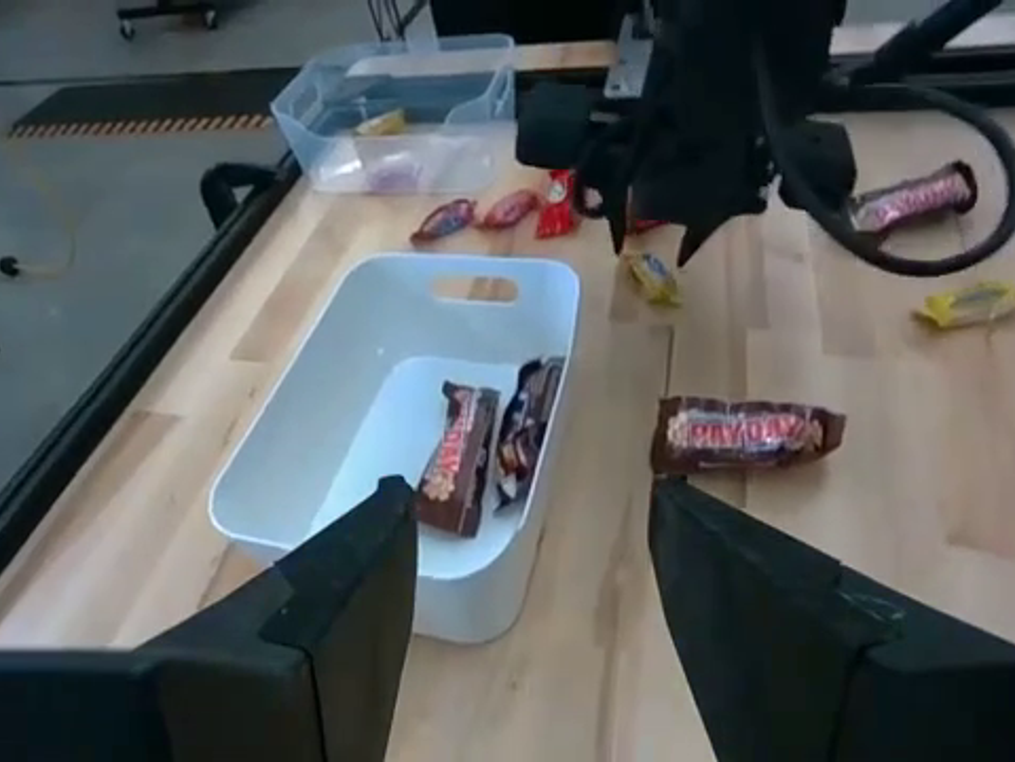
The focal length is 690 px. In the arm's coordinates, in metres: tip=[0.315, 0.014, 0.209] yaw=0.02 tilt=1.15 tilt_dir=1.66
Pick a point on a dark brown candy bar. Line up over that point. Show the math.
Dark brown candy bar: pixel (713, 432)
Where the gripper would land: below the image
Offset right in the image ≈ 0.086 m
Offset up in the image ≈ 0.169 m
Image right, in the arm's axes = (cos(yaw), sin(yaw)) = (cos(0.02), sin(0.02)) = (1.000, 0.020)
Image up, in the arm's axes = (-sin(yaw), cos(yaw)) = (-0.020, 1.000)
Move = offset right * image right + offset up * image up = 0.086 * (1.000, 0.020) + 0.169 * (-0.020, 1.000) = (0.083, 0.171) m
New position = tip + move = (0.315, 0.014) + (0.083, 0.171) = (0.398, 0.185) m
Distance to move = sqrt(0.083^2 + 0.171^2) = 0.190 m
Lined up already (within 0.02 m)? 0.190 >= 0.02, so no
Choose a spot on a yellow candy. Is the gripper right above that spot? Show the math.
Yellow candy: pixel (977, 305)
Where the gripper would land: below the image
Offset right in the image ≈ 0.260 m
Offset up in the image ≈ 0.253 m
Image right, in the arm's axes = (cos(yaw), sin(yaw)) = (cos(0.02), sin(0.02)) = (1.000, 0.020)
Image up, in the arm's axes = (-sin(yaw), cos(yaw)) = (-0.020, 1.000)
Move = offset right * image right + offset up * image up = 0.260 * (1.000, 0.020) + 0.253 * (-0.020, 1.000) = (0.255, 0.258) m
New position = tip + move = (0.315, 0.014) + (0.255, 0.258) = (0.570, 0.272) m
Distance to move = sqrt(0.255^2 + 0.258^2) = 0.363 m
Lined up (within 0.02 m)? 0.363 >= 0.02, so no
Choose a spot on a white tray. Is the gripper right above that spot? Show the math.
White tray: pixel (347, 426)
Where the gripper would land: below the image
Offset right in the image ≈ -0.115 m
Offset up in the image ≈ 0.210 m
Image right, in the arm's axes = (cos(yaw), sin(yaw)) = (cos(0.02), sin(0.02)) = (1.000, 0.020)
Image up, in the arm's axes = (-sin(yaw), cos(yaw)) = (-0.020, 1.000)
Move = offset right * image right + offset up * image up = -0.115 * (1.000, 0.020) + 0.210 * (-0.020, 1.000) = (-0.119, 0.208) m
New position = tip + move = (0.315, 0.014) + (-0.119, 0.208) = (0.196, 0.222) m
Distance to move = sqrt((-0.119)^2 + 0.208^2) = 0.240 m
Lined up (within 0.02 m)? 0.240 >= 0.02, so no
